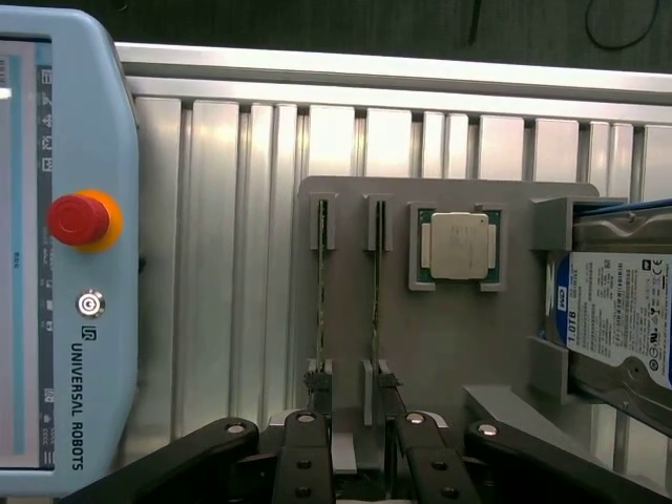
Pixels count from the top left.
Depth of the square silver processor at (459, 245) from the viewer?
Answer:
Roughly 26.8 centimeters.
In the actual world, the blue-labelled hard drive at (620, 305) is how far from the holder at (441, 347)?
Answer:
Roughly 11.0 centimeters.
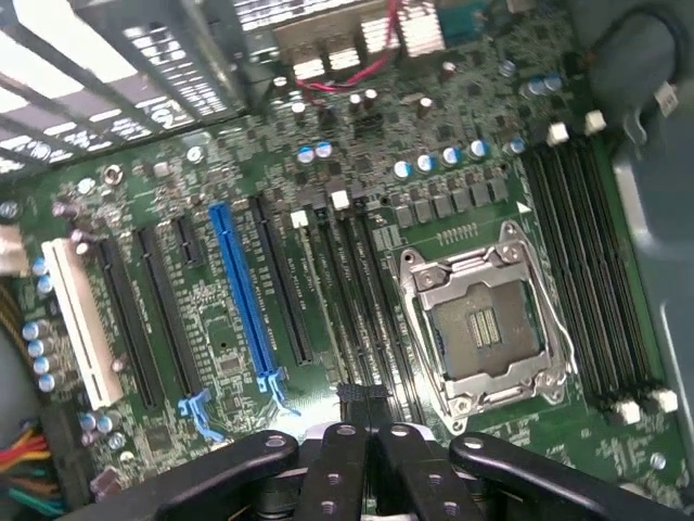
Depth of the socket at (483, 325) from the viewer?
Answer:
Roughly 22.6 centimeters.
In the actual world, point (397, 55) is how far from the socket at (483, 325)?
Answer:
Roughly 14.3 centimeters.
